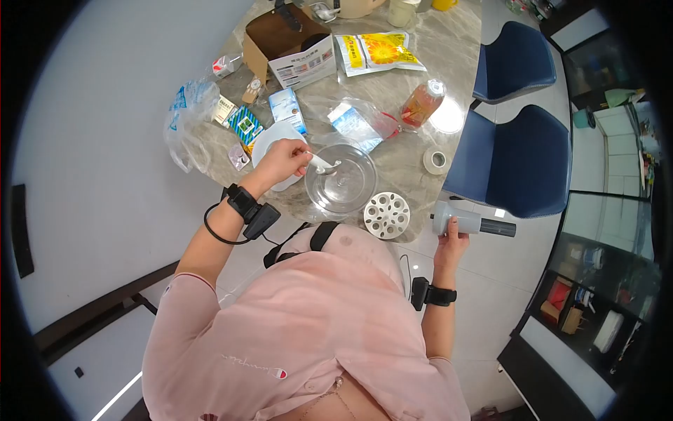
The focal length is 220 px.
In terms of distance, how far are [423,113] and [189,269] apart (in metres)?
0.57

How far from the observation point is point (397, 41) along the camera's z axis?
1.461ft

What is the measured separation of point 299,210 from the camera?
570 millimetres

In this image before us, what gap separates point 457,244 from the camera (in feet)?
1.22

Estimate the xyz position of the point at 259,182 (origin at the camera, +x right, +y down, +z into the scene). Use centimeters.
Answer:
(-13.0, -5.4, 33.5)

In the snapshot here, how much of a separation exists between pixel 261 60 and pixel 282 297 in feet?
1.57

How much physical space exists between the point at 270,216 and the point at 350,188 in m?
0.27

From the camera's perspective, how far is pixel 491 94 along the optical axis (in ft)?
2.43

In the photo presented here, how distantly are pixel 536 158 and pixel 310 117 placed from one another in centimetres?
108.3

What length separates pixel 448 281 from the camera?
37.7 centimetres

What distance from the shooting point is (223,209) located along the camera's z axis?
31.2 cm

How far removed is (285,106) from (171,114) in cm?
33.2

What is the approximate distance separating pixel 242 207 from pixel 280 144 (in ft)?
0.40

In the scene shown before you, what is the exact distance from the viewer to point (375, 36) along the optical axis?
0.46m

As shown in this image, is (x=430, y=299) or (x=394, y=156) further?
(x=394, y=156)

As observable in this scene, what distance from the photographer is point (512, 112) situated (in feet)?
3.43

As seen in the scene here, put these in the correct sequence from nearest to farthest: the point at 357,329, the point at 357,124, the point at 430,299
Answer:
1. the point at 357,329
2. the point at 430,299
3. the point at 357,124

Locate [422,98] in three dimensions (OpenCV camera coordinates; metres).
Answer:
(0.179, -0.252, 0.389)

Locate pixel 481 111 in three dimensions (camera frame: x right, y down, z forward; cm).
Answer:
(105.4, -78.1, 120.7)

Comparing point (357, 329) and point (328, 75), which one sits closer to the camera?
point (357, 329)

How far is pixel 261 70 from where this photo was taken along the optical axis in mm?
396

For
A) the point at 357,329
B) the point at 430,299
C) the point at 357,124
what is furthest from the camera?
the point at 357,124
